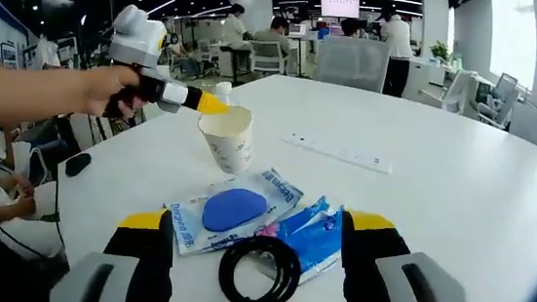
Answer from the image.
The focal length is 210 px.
the paper cup seen at 226,137, width
(in metres) Answer: 0.057 m
Give me the range from the camera to the paper cup seen at 226,137. (in metres) Answer: 0.250 m
How big is the paper cup seen at 226,137 along its longest side? (in metres) Answer: 0.085 m
